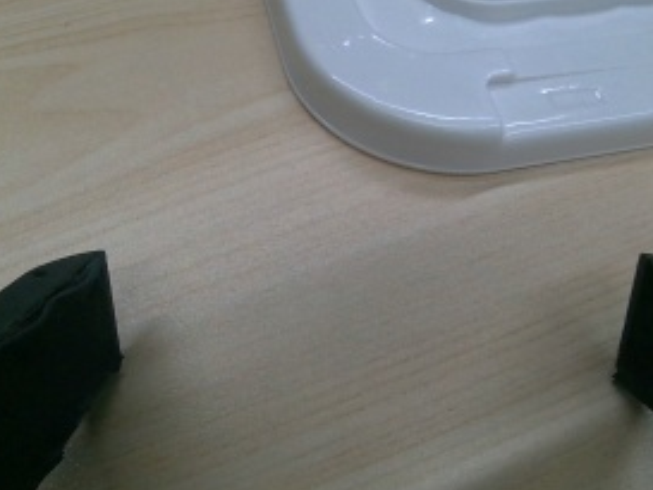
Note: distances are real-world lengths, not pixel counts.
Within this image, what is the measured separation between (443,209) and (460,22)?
0.160 ft

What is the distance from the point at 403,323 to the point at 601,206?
5.2cm

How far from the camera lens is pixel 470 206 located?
4.48 inches

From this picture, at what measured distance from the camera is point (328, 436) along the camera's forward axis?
0.093m

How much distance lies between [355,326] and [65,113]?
0.087 metres

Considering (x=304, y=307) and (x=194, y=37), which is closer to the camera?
(x=304, y=307)

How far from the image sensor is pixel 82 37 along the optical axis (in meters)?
0.135

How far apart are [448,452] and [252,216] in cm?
6.1

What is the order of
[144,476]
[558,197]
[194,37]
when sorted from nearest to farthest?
[144,476]
[558,197]
[194,37]

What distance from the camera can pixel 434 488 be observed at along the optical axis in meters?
0.090

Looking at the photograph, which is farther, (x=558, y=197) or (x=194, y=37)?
(x=194, y=37)

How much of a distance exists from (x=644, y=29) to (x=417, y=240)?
0.260 ft

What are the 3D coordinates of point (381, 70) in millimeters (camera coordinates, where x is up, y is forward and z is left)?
(38, 115, -12)

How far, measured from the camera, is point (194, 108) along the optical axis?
12.5cm

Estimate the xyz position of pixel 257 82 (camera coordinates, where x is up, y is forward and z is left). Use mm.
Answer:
(40, 129, 17)

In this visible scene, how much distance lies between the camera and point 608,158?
11.9cm

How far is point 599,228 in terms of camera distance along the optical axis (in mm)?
112

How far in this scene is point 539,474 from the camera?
0.298ft

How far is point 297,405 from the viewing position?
9.6 centimetres

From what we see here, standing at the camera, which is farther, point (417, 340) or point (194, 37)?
point (194, 37)

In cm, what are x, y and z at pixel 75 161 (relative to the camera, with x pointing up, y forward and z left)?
(1.9, 11.9, 5.8)

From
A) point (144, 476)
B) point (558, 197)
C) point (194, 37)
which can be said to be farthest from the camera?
point (194, 37)

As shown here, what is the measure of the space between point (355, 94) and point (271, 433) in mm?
71
